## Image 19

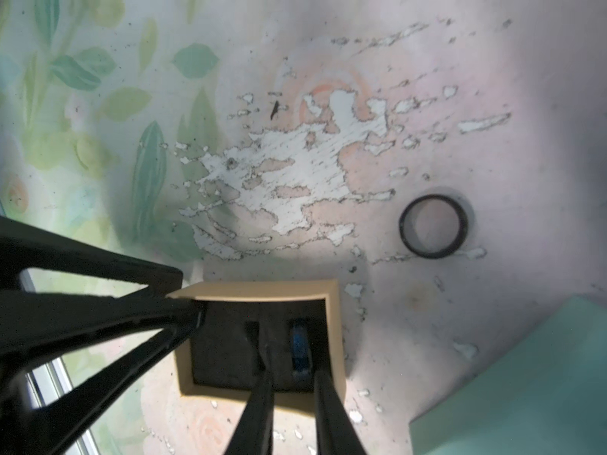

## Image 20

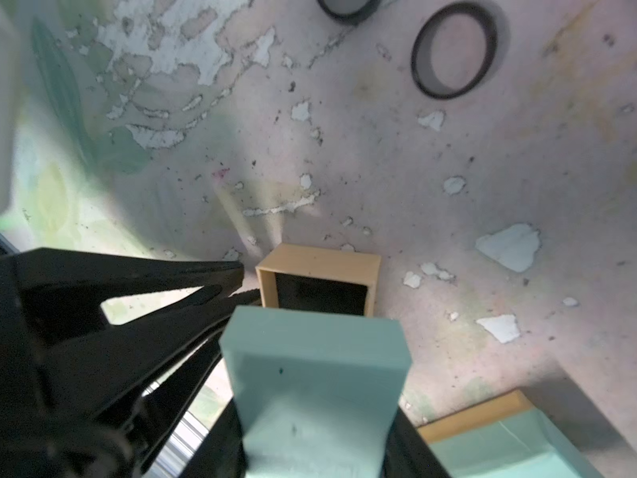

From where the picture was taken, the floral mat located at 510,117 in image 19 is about 10 centimetres away.
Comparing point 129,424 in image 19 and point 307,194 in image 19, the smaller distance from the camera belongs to point 307,194 in image 19.
